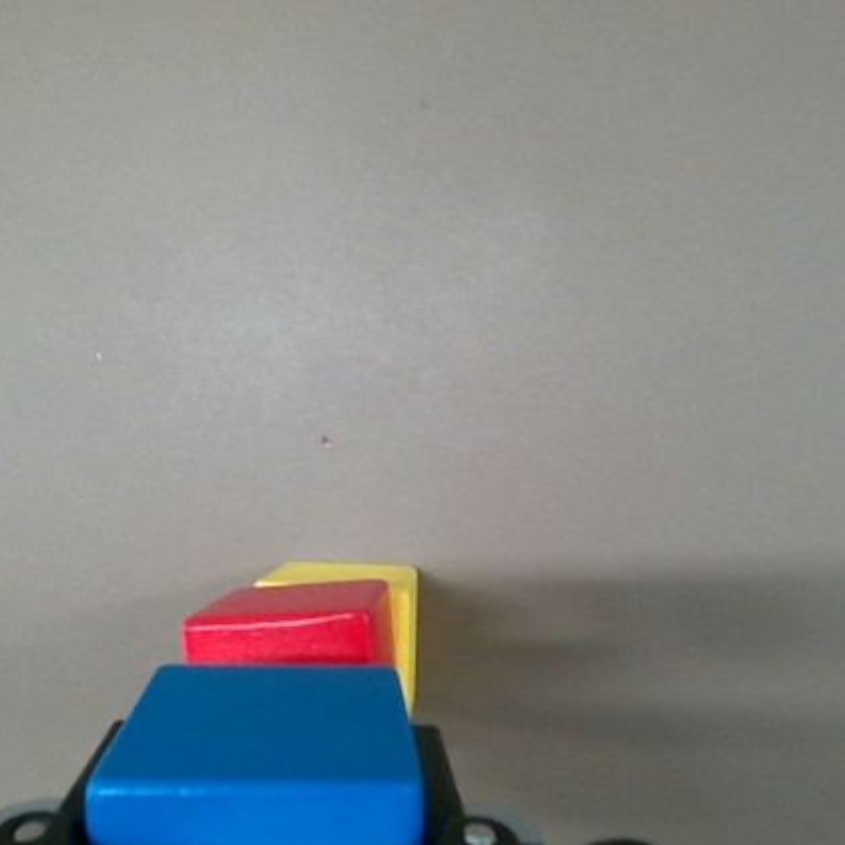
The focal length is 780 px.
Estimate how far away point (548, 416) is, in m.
0.275
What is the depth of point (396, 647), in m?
0.239
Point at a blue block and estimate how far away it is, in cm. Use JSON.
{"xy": [253, 797], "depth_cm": 11.1}
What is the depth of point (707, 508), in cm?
26.8
